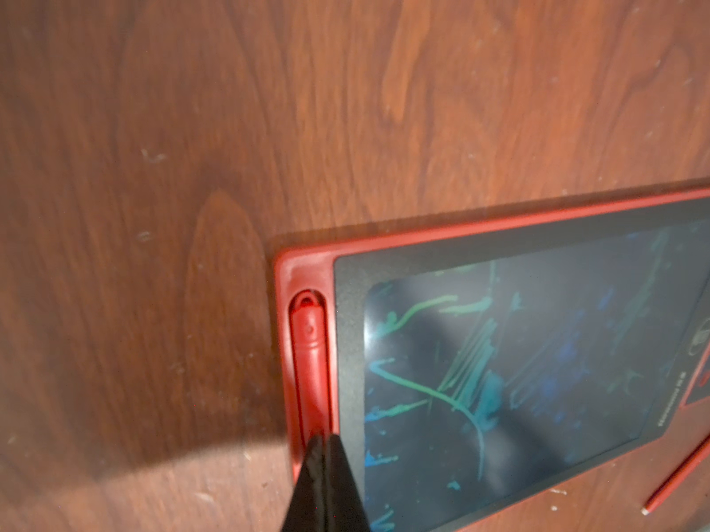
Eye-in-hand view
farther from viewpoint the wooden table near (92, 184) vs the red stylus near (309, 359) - the red stylus
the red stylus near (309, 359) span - 4.2 centimeters
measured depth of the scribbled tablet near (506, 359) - 11.0 centimeters
